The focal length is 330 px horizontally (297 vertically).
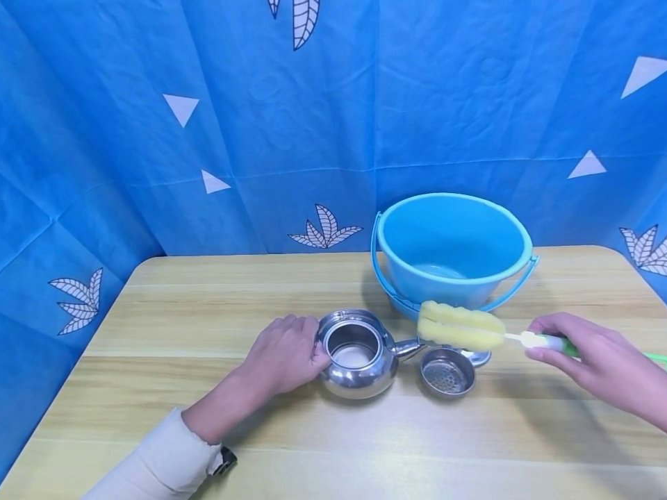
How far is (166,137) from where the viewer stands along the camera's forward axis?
20.08 inches

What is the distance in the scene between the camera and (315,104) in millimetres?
475

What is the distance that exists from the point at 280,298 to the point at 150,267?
1.070 ft

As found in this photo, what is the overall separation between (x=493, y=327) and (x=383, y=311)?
22.7 cm

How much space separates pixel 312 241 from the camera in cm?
69.0

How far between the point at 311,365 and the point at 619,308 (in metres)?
0.54

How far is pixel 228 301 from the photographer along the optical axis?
635 millimetres

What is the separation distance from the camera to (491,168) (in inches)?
21.78

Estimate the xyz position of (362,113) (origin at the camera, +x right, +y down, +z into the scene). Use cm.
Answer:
(4.2, -22.1, 48.3)

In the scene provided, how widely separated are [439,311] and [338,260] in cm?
32.3

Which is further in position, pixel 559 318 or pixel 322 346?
pixel 322 346

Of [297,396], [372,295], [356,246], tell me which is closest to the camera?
[297,396]

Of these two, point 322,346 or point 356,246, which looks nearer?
point 322,346

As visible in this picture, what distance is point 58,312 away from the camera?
54.6cm

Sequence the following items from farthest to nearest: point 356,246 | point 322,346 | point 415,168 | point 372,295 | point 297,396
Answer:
point 356,246 → point 372,295 → point 415,168 → point 297,396 → point 322,346

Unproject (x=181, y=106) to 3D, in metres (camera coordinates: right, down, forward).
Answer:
(-0.227, -0.237, 0.476)

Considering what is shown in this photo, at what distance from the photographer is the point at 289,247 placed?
710 millimetres

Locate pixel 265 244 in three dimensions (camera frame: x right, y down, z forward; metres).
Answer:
(-0.149, -0.013, 0.704)

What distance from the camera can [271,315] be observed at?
606mm

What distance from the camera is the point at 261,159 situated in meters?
0.54

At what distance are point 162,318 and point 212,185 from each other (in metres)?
0.30

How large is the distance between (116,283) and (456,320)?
666 mm

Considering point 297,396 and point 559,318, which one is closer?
point 559,318
